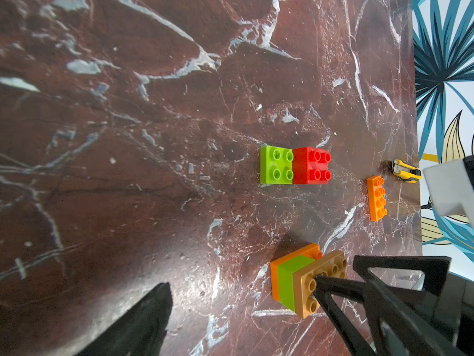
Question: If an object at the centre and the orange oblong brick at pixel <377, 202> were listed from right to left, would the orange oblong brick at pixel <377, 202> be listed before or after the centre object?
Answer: before

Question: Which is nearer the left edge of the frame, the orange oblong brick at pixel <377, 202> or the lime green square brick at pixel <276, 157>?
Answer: the lime green square brick

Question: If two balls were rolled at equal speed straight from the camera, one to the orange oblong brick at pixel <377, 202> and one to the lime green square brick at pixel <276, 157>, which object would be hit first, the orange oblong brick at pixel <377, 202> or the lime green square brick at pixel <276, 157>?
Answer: the lime green square brick

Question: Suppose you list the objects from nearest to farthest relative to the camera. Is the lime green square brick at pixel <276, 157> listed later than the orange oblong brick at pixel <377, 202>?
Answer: no

